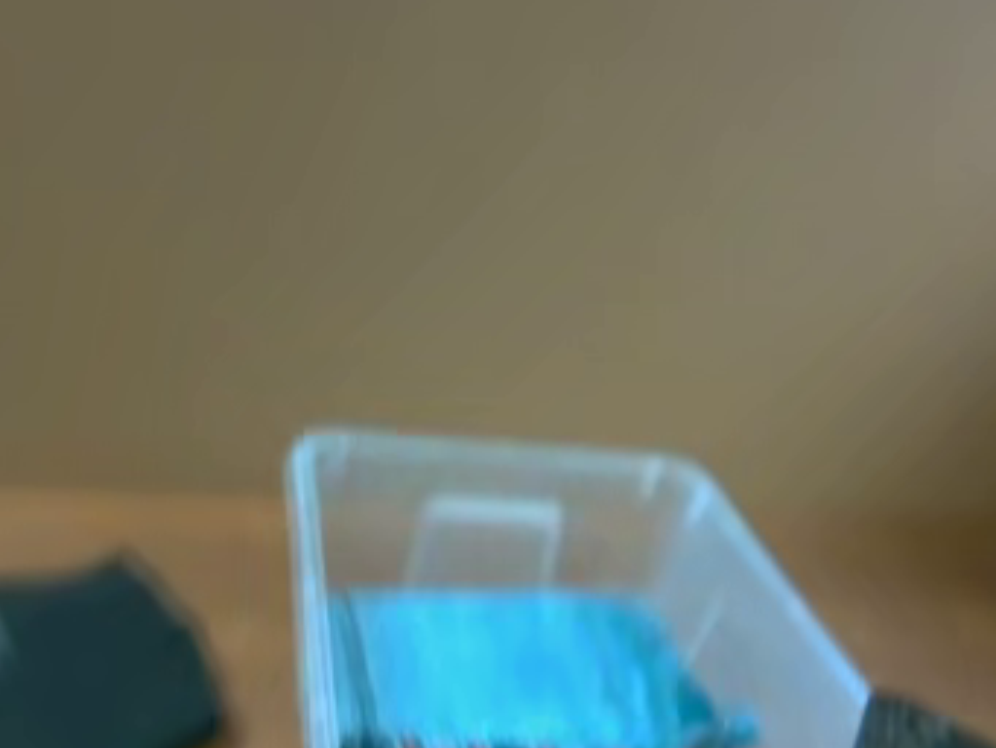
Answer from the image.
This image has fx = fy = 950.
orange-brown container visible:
no
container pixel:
(311, 547)
